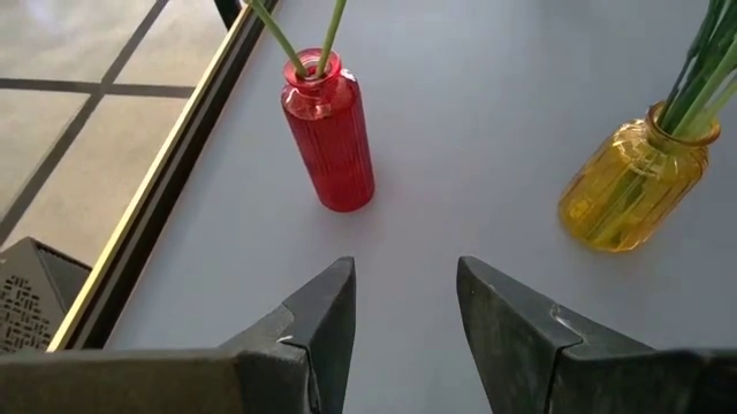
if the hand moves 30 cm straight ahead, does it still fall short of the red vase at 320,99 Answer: No.
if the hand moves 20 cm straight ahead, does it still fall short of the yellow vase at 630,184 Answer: No.
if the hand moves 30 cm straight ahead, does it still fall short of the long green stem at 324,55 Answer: No.
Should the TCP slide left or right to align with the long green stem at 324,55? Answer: Hmm, left.
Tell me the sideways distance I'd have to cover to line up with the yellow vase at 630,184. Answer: Approximately 154 mm right.
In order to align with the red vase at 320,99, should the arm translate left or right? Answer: Left.
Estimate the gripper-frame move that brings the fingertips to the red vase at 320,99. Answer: The fingertips will meet the red vase at 320,99 after a gripper-frame move of 42 mm left, 41 mm up and 141 mm forward.
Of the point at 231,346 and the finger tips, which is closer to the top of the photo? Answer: The finger tips are nearer the top of the photo than the point at 231,346.
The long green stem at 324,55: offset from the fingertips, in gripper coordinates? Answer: It's 38 mm left, 66 mm up and 133 mm forward.
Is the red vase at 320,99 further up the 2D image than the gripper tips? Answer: Yes.
